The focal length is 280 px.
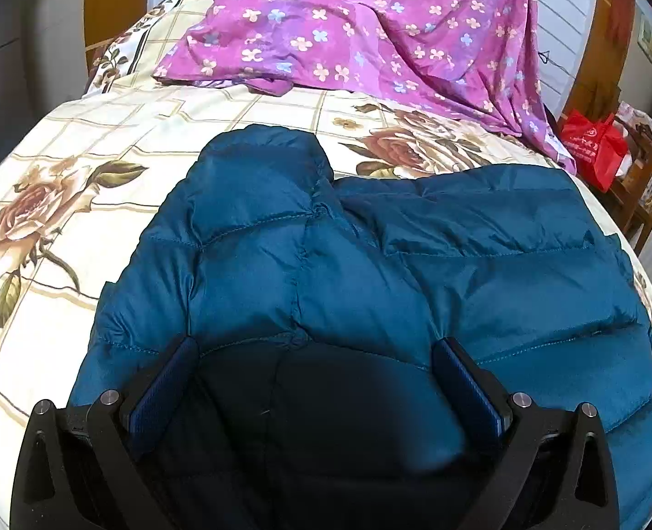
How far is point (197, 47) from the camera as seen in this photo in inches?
15.94

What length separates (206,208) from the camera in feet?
0.43

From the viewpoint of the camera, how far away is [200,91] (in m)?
0.39

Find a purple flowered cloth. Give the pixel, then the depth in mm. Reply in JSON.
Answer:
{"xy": [365, 32], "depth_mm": 525}

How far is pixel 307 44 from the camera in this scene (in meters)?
0.45

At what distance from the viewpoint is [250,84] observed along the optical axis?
41.3 centimetres

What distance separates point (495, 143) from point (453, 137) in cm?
15.6

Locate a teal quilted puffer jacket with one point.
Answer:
(365, 248)

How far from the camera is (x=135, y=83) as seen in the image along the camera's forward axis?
1.459 ft

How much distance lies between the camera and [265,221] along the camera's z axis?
12.8 centimetres

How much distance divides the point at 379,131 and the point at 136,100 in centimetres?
43.5

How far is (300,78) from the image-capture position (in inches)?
18.48

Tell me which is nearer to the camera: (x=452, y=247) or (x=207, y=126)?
(x=452, y=247)

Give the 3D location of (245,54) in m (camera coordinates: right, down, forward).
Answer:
(-0.154, -0.415, 0.426)

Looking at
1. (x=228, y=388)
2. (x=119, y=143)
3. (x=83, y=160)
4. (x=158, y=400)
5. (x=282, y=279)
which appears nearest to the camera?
(x=158, y=400)

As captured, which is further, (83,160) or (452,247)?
(83,160)

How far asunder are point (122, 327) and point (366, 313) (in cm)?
10.7

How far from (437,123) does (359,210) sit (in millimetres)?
448

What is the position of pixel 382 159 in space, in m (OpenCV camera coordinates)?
(0.067, -0.124, 0.311)
